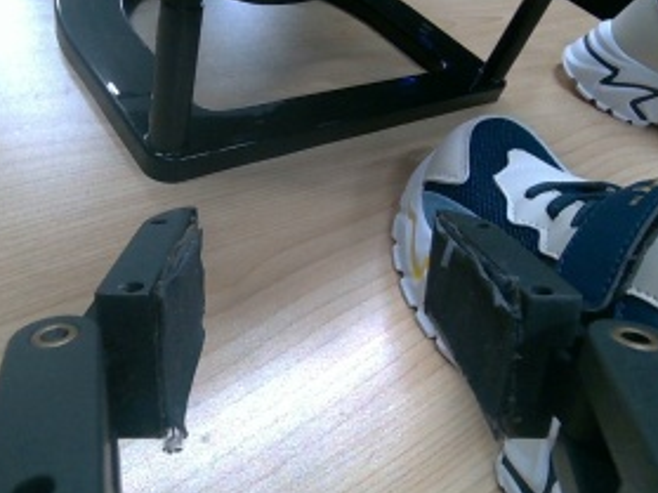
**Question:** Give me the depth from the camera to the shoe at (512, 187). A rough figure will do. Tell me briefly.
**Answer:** Around 21cm.

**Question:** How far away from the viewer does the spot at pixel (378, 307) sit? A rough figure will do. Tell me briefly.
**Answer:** Estimated at 21cm.

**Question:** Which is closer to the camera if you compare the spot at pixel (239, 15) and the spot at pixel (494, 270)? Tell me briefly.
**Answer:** The spot at pixel (494, 270) sits closer.

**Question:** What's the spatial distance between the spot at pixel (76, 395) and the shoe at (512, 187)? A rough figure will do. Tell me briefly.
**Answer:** It's about 19cm.

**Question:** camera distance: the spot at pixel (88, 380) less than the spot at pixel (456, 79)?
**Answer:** Yes

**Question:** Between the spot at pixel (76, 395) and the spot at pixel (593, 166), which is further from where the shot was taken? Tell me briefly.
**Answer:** The spot at pixel (593, 166) is the more distant one.

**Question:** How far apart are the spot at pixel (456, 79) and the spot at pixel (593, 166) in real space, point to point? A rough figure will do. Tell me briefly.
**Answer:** roughly 11cm

